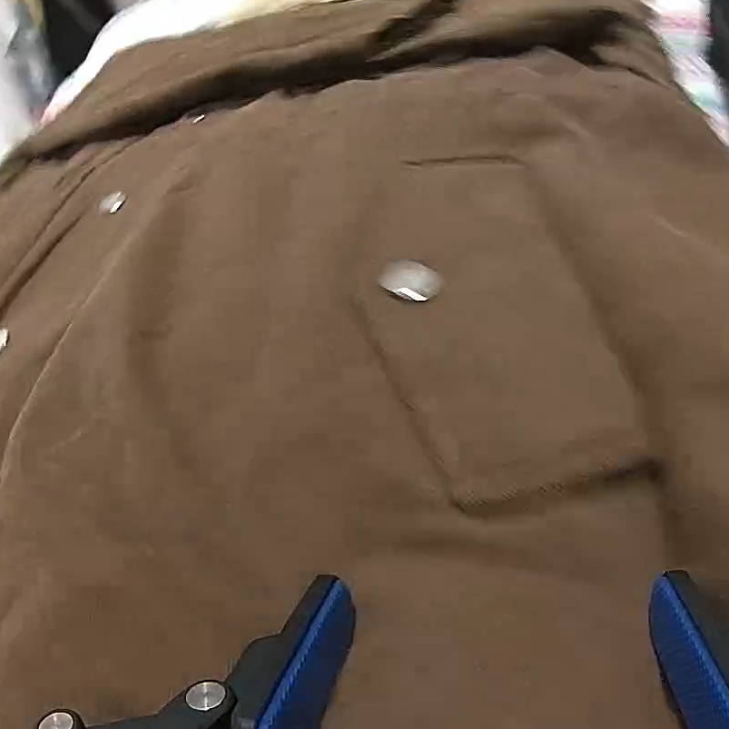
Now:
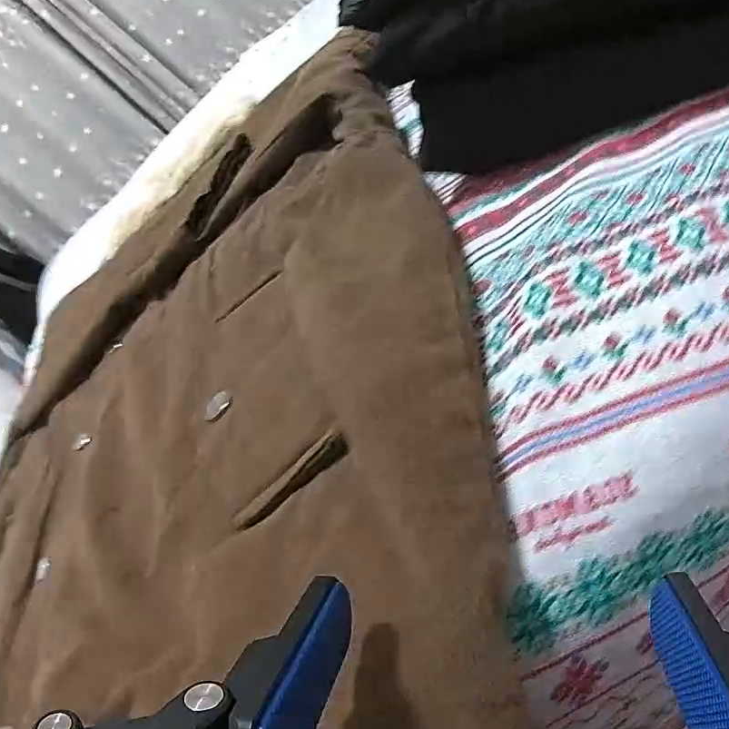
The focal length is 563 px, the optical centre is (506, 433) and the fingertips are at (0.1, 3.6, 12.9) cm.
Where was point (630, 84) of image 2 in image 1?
out of view
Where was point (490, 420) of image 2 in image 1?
out of view
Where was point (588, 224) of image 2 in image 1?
out of view
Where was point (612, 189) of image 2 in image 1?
out of view
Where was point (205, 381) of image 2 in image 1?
[381, 233]
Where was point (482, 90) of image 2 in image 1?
out of view
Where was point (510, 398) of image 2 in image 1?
out of view
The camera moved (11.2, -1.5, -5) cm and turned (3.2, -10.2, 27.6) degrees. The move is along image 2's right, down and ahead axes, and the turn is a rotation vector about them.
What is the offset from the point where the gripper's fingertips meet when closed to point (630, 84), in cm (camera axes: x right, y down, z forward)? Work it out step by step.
In image 1: out of view, so can't triangulate
Estimated depth ~ 20.3 cm
Right of the camera ~ 5.3 cm
Down from the camera ~ -14.9 cm
From the fingertips = (right, down, depth) - fingertips = (5.3, -14.9, 20.3) - (0.1, 3.6, 12.9) = (5.2, -18.5, 7.4) cm
Between the fingers? no
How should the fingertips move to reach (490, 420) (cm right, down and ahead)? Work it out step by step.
In image 1: out of view, so can't triangulate
Estimated depth ~ 17.2 cm
Right of the camera = (x - centre x) * depth / focal length = (490 - 506) * 17.2 / 563 = -0.5 cm
Down from the camera = (y - centre y) * depth / focal length = (420 - 433) * 17.2 / 563 = -0.4 cm
From the fingertips = (right, down, depth) - fingertips = (-0.5, -0.4, 17.2) - (0.1, 3.6, 12.9) = (-0.6, -4.0, 4.3) cm
Between the fingers? no
